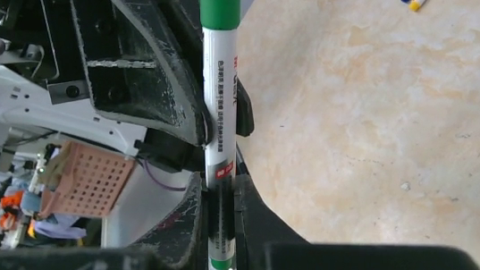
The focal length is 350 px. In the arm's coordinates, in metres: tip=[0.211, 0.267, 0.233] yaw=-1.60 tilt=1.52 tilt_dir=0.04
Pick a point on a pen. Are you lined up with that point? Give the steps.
Pen: pixel (414, 5)
Where the gripper would land if lowered vertically: (463, 261)
Offset right in the image ~ 0.047 m, ignoring height (the point only appears left of the landing spot because of the viewpoint)
Offset up in the image ~ 0.248 m
Image right, in the arm's axes = (cos(yaw), sin(yaw)) = (cos(-1.60), sin(-1.60)) = (-0.029, -1.000)
Image up, in the arm's axes = (-sin(yaw), cos(yaw)) = (1.000, -0.029)
Move = offset right * image right + offset up * image up = 0.047 * (-0.029, -1.000) + 0.248 * (1.000, -0.029) = (0.247, -0.054) m
Goal = tip + move = (0.211, 0.267) + (0.247, -0.054) = (0.458, 0.213) m
Length of the move = sqrt(0.247**2 + (-0.054)**2) = 0.253 m
Lined up (within 0.02 m)? 0.253 >= 0.02, so no
